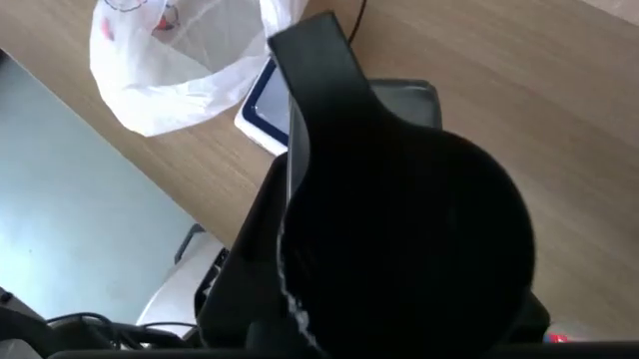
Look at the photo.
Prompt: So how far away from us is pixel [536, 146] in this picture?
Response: 34.0 cm

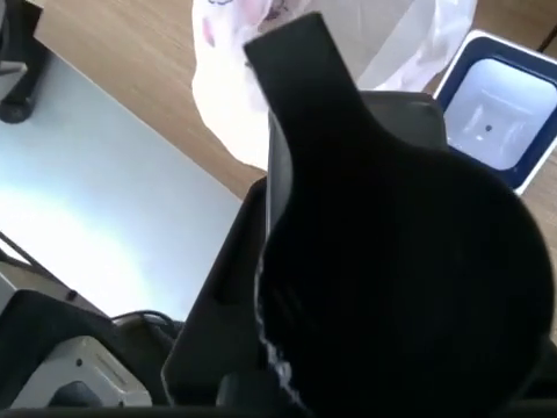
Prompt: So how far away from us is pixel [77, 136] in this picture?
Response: 170.3 cm

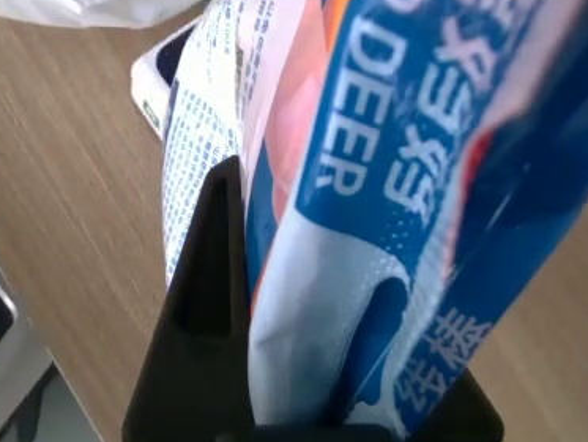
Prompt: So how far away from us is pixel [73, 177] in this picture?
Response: 30.4 cm

